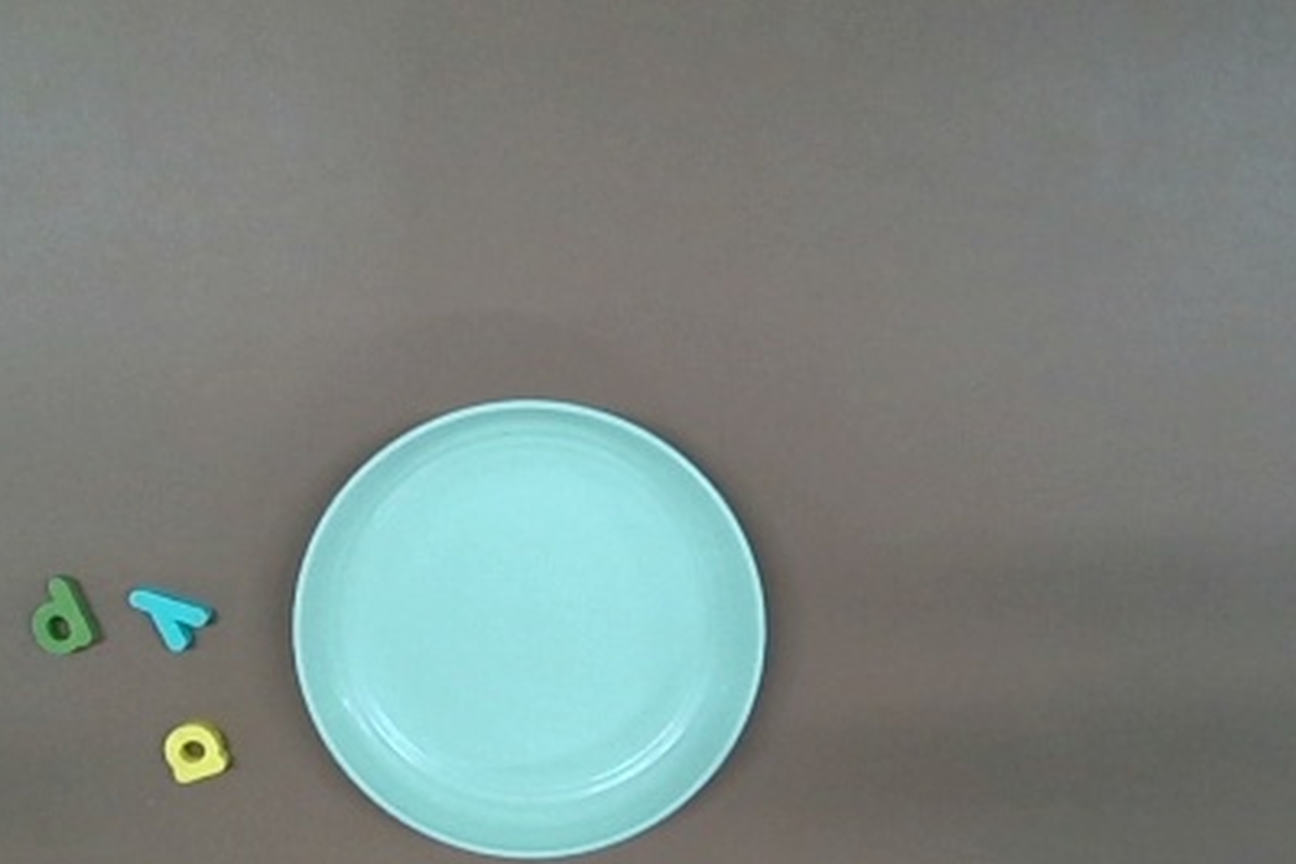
Operator: How much is the width of the plate located at column 531, row 602? (Unit: centimeters) Number only.
Robot: 19.9
